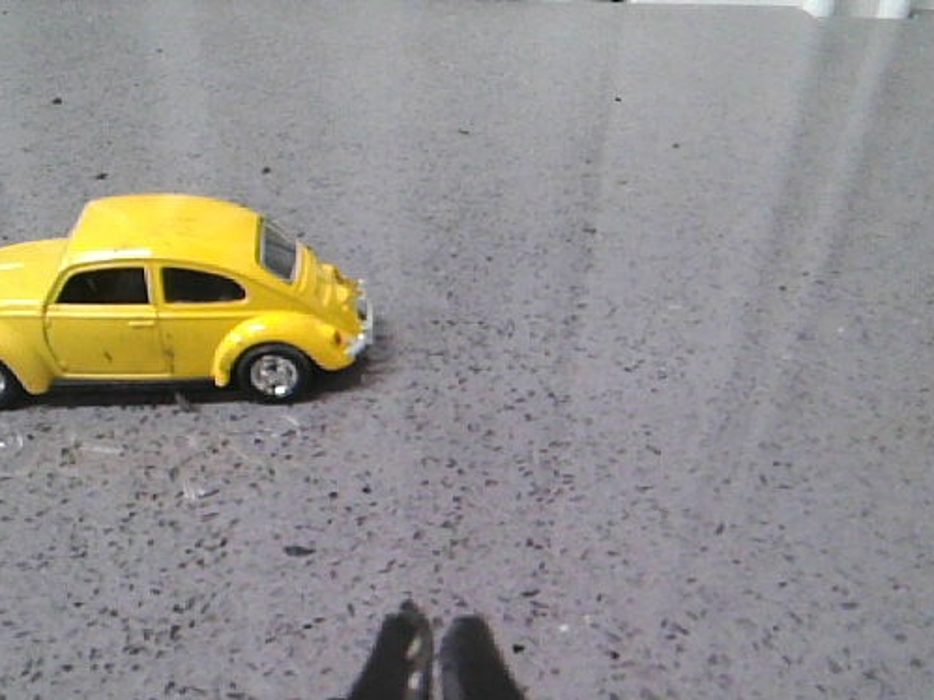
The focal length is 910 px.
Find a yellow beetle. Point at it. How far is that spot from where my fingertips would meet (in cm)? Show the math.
Where the fingertips would meet: pixel (441, 678), depth ≈ 11.7 cm
Yellow beetle: pixel (169, 285), depth ≈ 21.4 cm
Ahead = object depth − fingertip depth = 21.4 − 11.7 = 9.7 cm
Right of the fingertips ≈ -6.3 cm
Down from the fingertips ≈ -6.5 cm
Total distance = √(ahead² + right² + down²) = √(9.7² + (-6.3)² + (-6.5)²) = 13.3 cm
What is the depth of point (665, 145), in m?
0.389
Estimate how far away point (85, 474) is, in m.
0.207
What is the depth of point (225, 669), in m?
0.165
